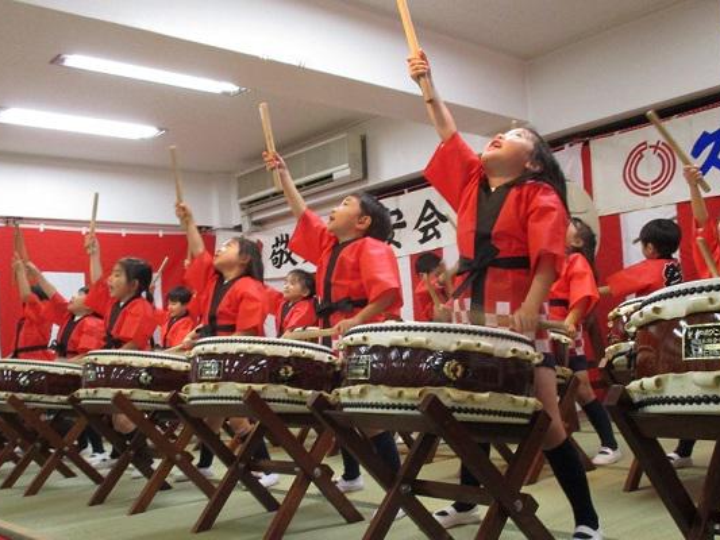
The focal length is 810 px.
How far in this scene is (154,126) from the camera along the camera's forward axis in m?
6.33

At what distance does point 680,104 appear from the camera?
462 centimetres

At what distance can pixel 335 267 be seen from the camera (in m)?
2.97

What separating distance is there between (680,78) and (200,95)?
3113 mm

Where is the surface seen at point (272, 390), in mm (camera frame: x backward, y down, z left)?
(-2306, 342, 248)

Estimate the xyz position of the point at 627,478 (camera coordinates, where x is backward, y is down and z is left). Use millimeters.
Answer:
(-2686, 691, -886)

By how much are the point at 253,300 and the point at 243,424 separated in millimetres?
597

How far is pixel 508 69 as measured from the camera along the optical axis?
17.3 ft

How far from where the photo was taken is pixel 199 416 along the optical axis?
2.53 meters

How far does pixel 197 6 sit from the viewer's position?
157 inches

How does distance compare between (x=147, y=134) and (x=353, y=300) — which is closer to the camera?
(x=353, y=300)

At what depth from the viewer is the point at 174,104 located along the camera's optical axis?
5808 millimetres

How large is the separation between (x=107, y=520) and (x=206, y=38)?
2326 mm

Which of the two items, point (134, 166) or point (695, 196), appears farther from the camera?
point (134, 166)

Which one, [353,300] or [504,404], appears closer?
[504,404]

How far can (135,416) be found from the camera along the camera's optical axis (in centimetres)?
281

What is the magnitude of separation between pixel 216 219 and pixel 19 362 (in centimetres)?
440

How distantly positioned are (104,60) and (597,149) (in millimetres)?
2953

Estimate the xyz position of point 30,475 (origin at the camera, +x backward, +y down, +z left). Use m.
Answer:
(-4.11, 1.04, 1.66)

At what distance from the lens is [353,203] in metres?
3.05

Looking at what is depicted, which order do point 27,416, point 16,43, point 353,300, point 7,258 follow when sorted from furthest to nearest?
point 7,258 → point 16,43 → point 27,416 → point 353,300

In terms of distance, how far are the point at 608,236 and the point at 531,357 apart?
3.28 m

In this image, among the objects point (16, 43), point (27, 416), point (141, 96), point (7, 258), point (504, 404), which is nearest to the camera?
point (504, 404)
